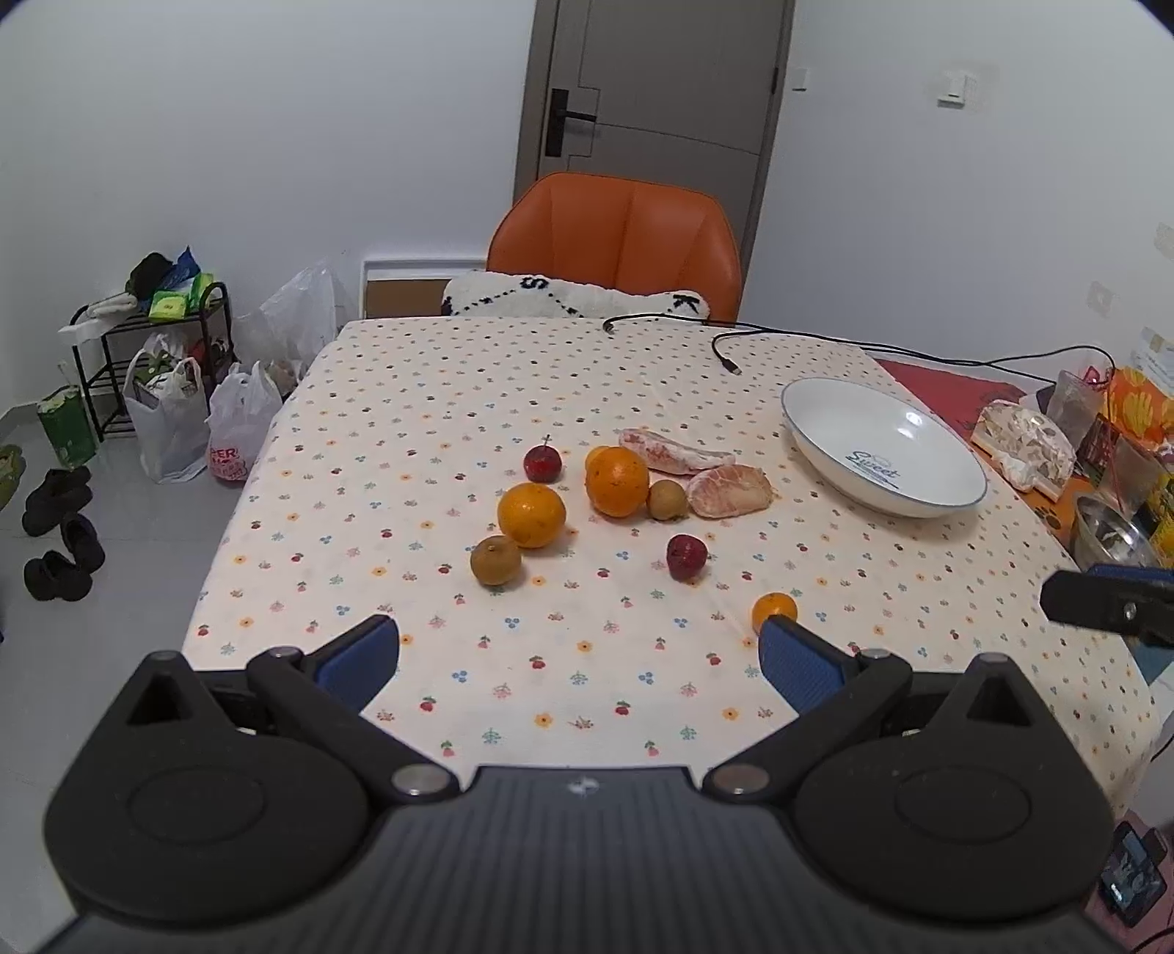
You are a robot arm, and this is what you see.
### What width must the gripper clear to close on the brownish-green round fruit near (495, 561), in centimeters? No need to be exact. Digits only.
3

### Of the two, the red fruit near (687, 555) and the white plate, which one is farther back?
white plate

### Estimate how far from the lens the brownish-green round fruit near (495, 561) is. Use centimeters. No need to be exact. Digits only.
28

